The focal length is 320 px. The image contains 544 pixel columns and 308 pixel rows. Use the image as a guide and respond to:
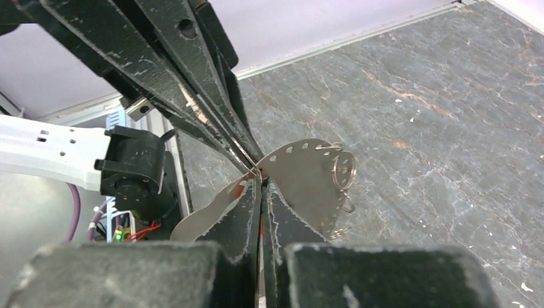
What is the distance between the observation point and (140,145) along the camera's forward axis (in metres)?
0.39

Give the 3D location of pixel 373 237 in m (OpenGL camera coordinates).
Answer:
(0.132, -0.109, -0.425)

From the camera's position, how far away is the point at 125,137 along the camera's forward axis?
386 millimetres

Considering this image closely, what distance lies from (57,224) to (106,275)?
1.877 feet

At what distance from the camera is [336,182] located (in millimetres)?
179

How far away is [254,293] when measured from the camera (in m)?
0.05

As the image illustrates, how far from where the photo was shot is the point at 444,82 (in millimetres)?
568

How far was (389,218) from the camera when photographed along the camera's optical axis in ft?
1.44

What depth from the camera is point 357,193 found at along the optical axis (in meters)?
0.47

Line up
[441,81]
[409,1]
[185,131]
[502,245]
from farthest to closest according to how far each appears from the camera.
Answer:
[409,1], [441,81], [502,245], [185,131]

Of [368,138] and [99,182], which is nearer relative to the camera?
[99,182]

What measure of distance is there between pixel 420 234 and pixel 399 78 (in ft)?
0.98

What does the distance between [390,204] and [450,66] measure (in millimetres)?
312

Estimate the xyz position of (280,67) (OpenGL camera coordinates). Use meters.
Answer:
(0.018, 0.174, -0.651)

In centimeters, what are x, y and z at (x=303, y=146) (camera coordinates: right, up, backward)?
(1.6, 0.4, -16.5)

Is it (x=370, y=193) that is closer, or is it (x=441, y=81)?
(x=370, y=193)

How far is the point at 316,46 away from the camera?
2.404 ft

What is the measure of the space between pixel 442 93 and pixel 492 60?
0.13 m

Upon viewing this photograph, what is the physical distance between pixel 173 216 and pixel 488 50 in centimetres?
62.8

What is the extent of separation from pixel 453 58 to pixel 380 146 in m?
0.25

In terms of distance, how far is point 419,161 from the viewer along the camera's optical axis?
482mm

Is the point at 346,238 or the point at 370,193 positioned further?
the point at 370,193

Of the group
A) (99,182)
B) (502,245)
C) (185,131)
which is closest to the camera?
(185,131)
